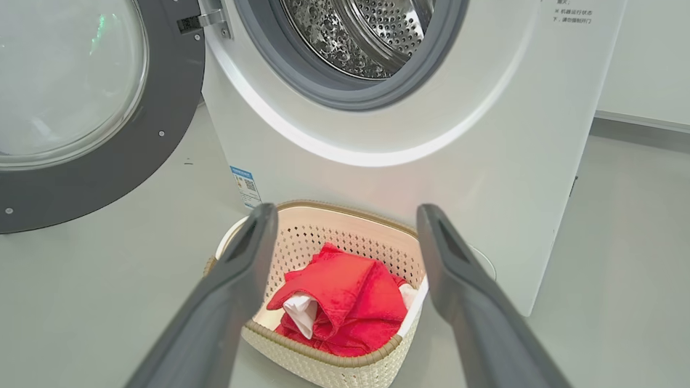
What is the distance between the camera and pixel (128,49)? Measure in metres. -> Estimated at 0.389 m.
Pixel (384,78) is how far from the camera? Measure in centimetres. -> Estimated at 46.2 cm.
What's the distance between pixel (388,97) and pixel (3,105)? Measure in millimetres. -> The distance is about 405 mm.
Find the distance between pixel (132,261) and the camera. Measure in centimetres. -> Depth: 72.6 cm.
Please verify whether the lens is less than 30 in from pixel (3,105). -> Yes
